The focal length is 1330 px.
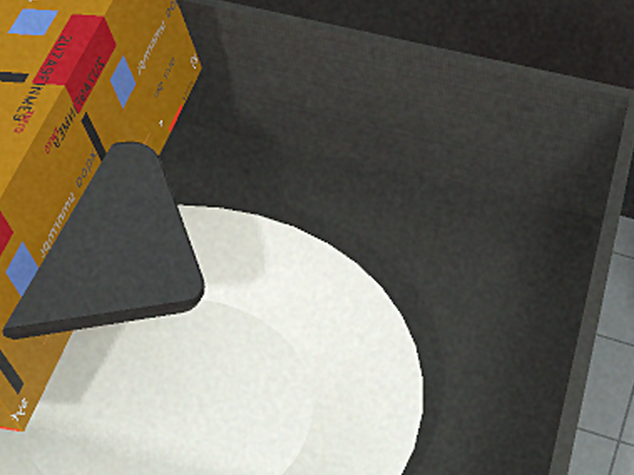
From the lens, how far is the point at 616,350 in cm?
56.2

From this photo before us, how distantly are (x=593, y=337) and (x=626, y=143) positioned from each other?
0.369 feet

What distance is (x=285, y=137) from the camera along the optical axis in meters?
0.643

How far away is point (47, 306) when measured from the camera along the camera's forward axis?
0.478 metres

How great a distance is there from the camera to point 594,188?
1.989 feet

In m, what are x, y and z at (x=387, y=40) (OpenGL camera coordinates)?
(0.031, 0.087, -0.589)

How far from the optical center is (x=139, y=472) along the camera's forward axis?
1.648ft

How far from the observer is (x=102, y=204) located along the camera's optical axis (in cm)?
50.9

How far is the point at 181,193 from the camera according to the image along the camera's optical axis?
0.620 metres

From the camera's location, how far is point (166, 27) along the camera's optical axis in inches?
21.96

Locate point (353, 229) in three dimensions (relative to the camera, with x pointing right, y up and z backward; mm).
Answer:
(17, 3, -606)

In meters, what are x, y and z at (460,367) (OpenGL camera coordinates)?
(0.060, -0.054, -0.549)

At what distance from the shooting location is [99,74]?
1.677 feet
